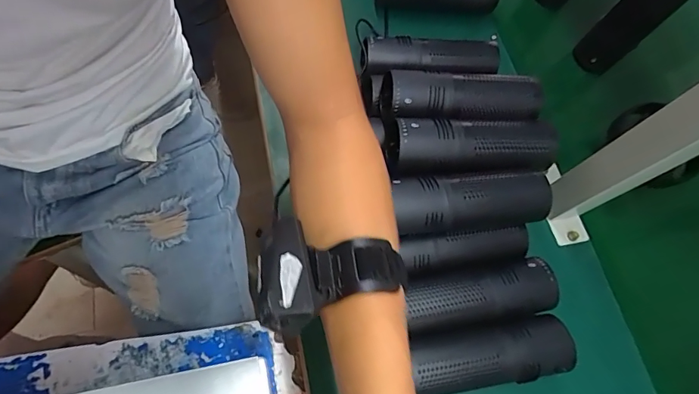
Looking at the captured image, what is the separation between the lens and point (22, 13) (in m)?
0.243

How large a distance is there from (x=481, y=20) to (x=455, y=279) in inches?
15.65

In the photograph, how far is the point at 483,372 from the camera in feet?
1.373

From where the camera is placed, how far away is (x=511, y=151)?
1.510 ft

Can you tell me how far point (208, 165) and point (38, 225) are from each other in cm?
19.1

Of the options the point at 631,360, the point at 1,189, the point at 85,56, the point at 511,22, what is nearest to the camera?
the point at 85,56

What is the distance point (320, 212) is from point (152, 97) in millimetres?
250

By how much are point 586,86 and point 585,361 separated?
0.378 metres

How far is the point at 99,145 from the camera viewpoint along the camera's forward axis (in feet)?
1.307

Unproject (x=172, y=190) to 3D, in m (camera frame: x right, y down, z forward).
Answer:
(-0.193, -0.007, 0.453)

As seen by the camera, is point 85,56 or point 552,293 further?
point 552,293

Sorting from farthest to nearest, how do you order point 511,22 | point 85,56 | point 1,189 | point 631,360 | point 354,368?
point 511,22
point 631,360
point 1,189
point 85,56
point 354,368

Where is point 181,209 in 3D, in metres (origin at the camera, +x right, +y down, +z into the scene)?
(-0.183, 0.013, 0.456)

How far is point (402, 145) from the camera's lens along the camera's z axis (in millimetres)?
426

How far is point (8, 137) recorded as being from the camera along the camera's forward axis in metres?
0.344

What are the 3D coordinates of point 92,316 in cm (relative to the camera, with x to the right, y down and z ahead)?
(-66.7, 31.0, 107.1)

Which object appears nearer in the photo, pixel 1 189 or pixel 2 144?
pixel 2 144

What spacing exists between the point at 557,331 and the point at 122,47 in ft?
1.571

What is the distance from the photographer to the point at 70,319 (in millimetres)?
1059

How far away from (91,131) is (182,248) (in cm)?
15.0

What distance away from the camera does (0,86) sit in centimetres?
31.4

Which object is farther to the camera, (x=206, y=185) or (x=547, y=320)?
(x=206, y=185)

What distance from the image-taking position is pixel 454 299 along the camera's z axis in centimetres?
43.3
